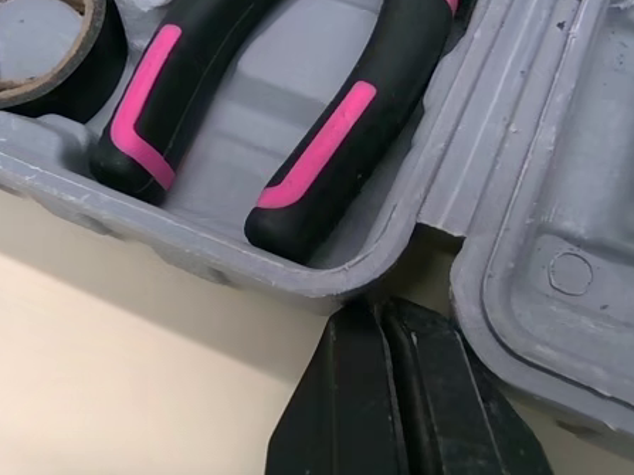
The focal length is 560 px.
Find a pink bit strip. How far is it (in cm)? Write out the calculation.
Position in the image: (305, 170)
Edge pixels: (271, 207), (373, 87)
Size in pixels = √((373 - 271)² + (207 - 87)²) = 157 px
Physical size ≈ 2.6 cm
Depth = focal length · physical size / size in pixels = 560 · 2.6 / 157 = 9.3 cm
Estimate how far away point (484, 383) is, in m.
0.07
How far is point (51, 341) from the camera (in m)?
0.10
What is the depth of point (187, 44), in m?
0.10
